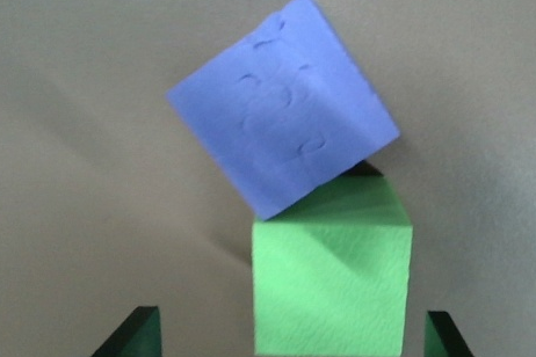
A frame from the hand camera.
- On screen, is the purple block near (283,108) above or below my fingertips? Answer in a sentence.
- The purple block near (283,108) appears above the fingertips in the frame.
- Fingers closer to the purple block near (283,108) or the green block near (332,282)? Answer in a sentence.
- Go with the green block.
